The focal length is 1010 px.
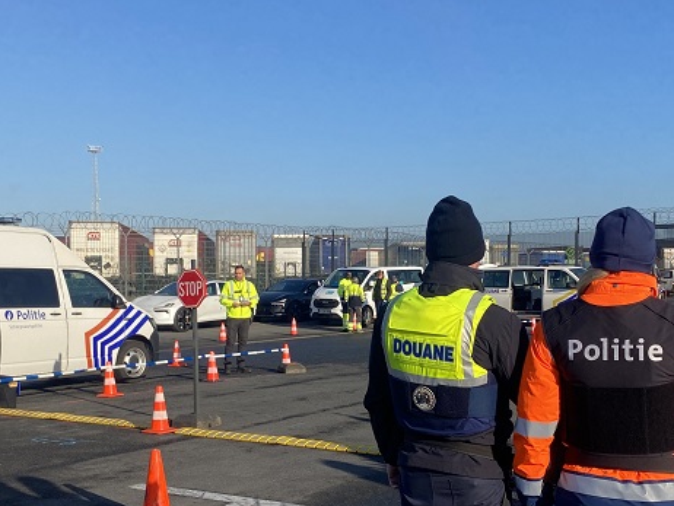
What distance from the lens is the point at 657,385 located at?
355cm

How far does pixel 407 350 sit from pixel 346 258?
38.8 meters

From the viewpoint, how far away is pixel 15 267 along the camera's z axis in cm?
1454

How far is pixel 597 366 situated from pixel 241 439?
787 cm

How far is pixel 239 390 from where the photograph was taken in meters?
15.5

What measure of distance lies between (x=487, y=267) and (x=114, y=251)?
12.4 metres

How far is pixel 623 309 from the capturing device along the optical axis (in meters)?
3.60

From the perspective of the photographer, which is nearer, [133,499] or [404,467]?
[404,467]

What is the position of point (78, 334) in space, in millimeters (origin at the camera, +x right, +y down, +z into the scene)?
(-3910, 1243, 15218)

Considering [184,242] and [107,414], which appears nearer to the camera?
[107,414]

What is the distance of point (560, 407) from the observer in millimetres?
3731

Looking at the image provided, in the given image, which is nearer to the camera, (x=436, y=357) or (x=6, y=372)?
(x=436, y=357)

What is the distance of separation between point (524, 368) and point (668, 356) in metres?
0.51

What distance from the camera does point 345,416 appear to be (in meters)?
12.8

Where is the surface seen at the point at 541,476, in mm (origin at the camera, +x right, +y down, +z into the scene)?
(750, 817, 3641)

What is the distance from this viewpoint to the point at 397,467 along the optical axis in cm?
400

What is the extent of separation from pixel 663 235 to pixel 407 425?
2757 cm

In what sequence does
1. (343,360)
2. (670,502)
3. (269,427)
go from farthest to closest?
(343,360), (269,427), (670,502)

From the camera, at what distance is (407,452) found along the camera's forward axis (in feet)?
12.8

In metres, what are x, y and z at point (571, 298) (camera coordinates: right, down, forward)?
(0.88, 0.17, 3.77)

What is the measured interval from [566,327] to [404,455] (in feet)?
2.70

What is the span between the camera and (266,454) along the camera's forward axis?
1017 centimetres

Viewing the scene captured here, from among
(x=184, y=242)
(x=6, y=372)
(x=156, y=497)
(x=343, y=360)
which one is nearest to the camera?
(x=156, y=497)
